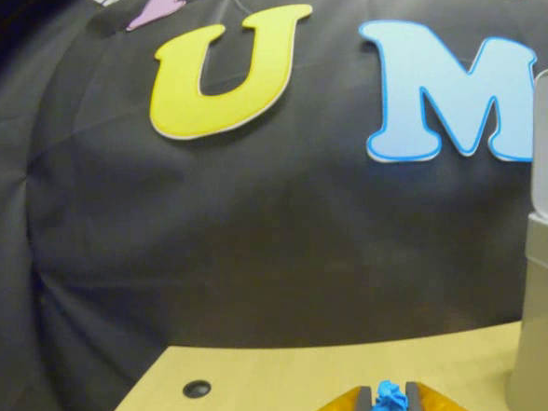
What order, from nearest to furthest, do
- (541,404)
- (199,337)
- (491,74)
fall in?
(541,404) → (491,74) → (199,337)

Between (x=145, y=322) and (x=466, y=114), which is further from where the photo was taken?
(x=145, y=322)

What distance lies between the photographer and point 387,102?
48.7 centimetres

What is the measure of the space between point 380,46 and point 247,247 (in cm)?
50.7

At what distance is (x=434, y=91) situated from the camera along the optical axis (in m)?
0.466

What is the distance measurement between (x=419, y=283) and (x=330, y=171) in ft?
0.952

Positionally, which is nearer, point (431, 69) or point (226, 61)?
point (431, 69)

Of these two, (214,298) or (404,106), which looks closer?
(404,106)

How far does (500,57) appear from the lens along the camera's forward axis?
432 millimetres

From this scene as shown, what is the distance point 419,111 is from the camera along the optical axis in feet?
1.552

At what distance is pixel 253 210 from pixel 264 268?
0.409 ft

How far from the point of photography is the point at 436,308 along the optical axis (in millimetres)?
484

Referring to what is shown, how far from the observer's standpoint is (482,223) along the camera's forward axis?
0.457m

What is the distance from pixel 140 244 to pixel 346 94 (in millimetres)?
529

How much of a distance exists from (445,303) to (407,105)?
1.454 ft

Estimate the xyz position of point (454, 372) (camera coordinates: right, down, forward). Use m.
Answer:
(0.280, 0.314, 0.352)

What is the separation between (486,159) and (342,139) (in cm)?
27.4

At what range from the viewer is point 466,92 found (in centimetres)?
45.1

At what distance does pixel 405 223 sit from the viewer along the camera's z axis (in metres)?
0.487

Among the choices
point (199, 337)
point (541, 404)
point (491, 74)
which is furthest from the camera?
point (199, 337)

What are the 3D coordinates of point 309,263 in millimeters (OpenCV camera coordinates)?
(64, 119, 533)

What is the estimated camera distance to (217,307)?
1.909 ft

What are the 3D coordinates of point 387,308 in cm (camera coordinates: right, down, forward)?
(21.0, 22.2, 50.6)
